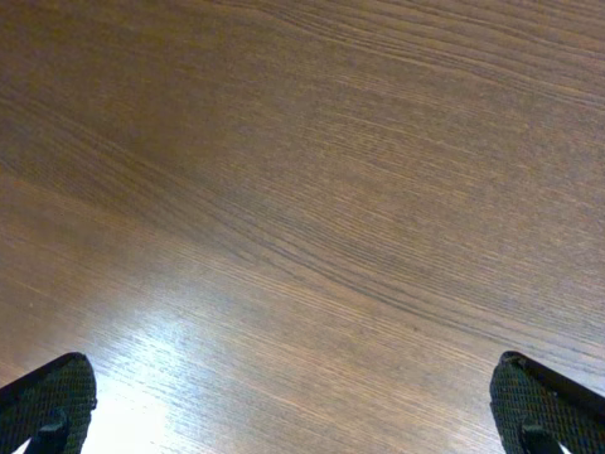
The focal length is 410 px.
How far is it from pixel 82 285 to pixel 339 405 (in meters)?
0.243

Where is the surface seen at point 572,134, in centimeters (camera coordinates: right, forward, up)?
(16.9, 25.5, 5.8)

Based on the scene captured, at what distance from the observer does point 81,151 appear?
33.9 centimetres

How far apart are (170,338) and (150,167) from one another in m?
0.144

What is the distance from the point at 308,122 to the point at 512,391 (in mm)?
235

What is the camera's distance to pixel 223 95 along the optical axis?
11.94 inches

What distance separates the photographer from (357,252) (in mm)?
297

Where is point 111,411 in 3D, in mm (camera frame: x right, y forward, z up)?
(-175, 370, -170)

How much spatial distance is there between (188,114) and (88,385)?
25.3cm

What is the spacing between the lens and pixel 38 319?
0.375m

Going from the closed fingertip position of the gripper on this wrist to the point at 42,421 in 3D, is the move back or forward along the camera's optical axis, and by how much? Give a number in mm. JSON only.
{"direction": "back", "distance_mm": 19}

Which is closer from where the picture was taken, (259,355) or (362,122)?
(362,122)

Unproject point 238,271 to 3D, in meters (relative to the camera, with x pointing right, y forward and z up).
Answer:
(-0.050, 0.321, -0.035)

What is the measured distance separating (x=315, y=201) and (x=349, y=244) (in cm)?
4.0

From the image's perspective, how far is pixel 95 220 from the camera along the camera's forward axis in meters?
0.345

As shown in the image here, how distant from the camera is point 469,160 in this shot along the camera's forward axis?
27.1 centimetres

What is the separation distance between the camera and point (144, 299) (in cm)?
34.5

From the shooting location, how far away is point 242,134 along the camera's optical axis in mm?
304

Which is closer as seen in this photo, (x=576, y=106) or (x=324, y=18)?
(x=576, y=106)

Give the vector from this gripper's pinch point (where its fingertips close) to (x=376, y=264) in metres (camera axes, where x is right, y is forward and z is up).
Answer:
(0.055, 0.200, 0.007)

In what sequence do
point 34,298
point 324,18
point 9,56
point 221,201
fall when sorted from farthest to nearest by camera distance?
point 34,298 → point 9,56 → point 221,201 → point 324,18

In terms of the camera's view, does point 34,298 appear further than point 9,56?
Yes

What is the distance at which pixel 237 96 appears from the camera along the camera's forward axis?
0.988ft

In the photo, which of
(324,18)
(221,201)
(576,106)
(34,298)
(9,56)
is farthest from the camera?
(34,298)

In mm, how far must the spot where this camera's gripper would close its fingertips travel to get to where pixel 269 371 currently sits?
247

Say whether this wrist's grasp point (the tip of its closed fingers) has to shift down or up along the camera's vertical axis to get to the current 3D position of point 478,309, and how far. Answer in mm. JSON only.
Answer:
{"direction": "down", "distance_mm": 23}

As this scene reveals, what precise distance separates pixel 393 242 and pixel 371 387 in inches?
4.45
